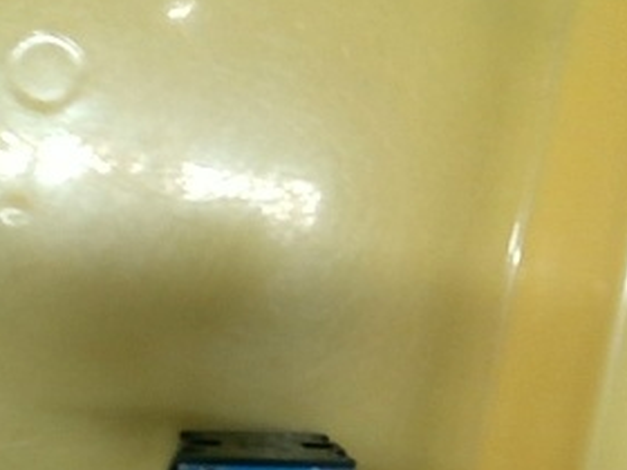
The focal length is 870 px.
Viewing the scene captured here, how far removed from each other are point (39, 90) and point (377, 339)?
9.0 cm

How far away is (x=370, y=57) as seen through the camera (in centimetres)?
19.1

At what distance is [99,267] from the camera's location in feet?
0.59

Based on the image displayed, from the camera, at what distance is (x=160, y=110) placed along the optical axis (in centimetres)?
18.2

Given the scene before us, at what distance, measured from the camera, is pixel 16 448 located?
0.579 ft

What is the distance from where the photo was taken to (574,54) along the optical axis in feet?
0.64

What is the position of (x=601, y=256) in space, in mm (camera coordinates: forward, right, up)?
(177, 57, -4)

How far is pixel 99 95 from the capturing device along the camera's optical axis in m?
0.18

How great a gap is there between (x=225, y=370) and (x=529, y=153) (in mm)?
83

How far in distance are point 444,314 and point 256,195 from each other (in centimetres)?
4.9

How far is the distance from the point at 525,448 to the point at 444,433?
18 millimetres

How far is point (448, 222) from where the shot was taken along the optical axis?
0.636 feet

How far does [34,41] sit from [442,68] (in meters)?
0.09

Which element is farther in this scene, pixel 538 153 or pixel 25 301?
pixel 538 153

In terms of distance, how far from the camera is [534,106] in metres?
0.20

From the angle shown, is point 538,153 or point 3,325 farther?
point 538,153

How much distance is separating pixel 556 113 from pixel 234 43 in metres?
0.07

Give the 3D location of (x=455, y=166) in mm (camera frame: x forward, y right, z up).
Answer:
(194, 31, 15)

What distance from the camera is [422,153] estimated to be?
0.633 feet

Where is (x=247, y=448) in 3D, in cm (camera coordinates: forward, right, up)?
(16.9, -1.3, -4.2)
